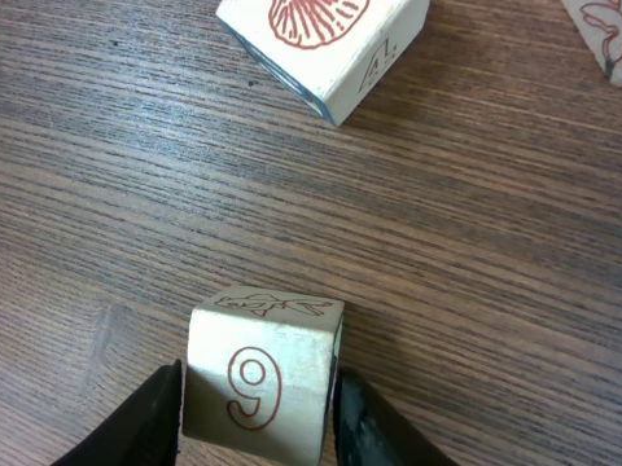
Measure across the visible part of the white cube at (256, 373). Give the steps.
True size ≈ 3.0 cm
Opposite edges: (188, 364), (332, 384)
Apparent size = √((332 - 188)² + (384 - 364)²) = 145 px
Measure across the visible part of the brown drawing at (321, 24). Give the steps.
True size ≈ 1.7 cm
Opposite edges: (270, 24), (355, 24)
Apparent size = 355 - 270 = 85 px
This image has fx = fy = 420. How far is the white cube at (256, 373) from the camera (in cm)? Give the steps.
Depth = focal length · true size / apparent size = 420 · 3.0 / 145 = 8.7 cm
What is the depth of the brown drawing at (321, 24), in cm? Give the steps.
Depth = focal length · true size / apparent size = 420 · 1.7 / 85 = 8.4 cm
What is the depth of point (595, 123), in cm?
9.7
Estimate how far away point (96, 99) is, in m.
0.133
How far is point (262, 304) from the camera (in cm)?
10.1
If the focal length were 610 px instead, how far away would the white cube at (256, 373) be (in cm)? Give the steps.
Depth = focal length · true size / apparent size = 610 · 3.0 / 145 = 12.6 cm
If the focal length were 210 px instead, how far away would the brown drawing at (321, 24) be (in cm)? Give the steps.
Depth = focal length · true size / apparent size = 210 · 1.7 / 85 = 4.2 cm
